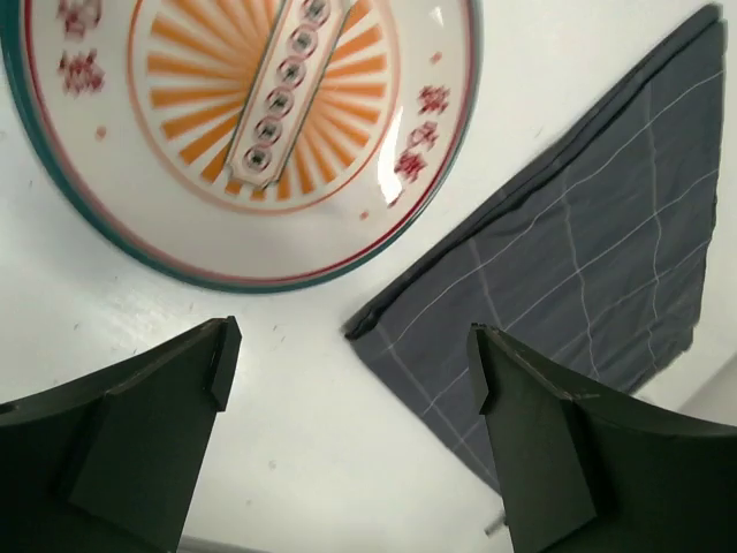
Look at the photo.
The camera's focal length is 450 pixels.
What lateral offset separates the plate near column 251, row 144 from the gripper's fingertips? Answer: Left 2.0 inches
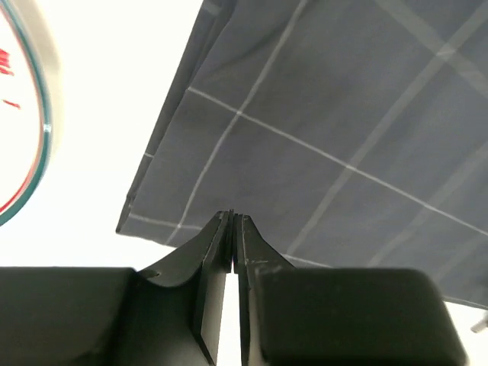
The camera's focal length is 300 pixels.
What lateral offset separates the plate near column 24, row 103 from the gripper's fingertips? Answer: Left 4.3 inches
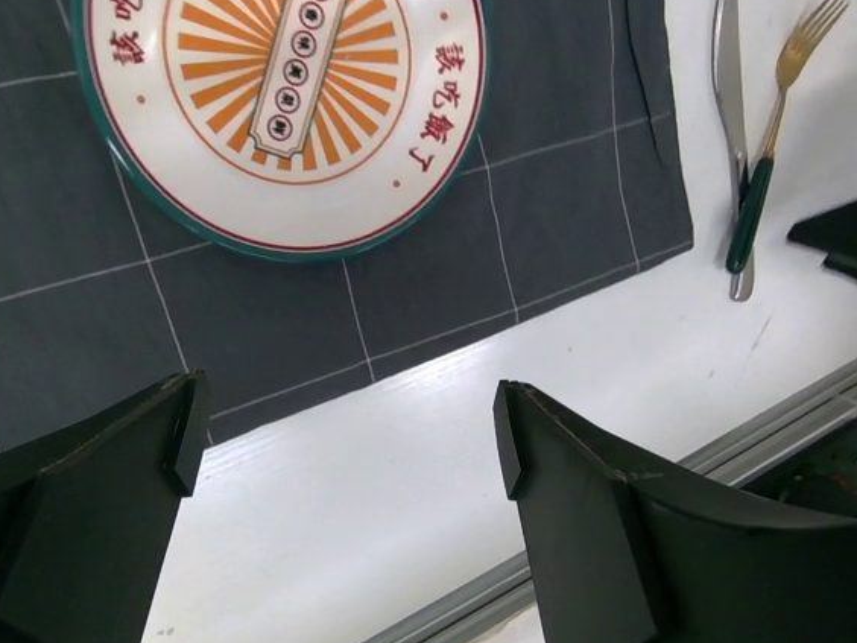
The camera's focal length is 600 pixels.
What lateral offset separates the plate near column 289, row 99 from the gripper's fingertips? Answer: Left 1.5 inches
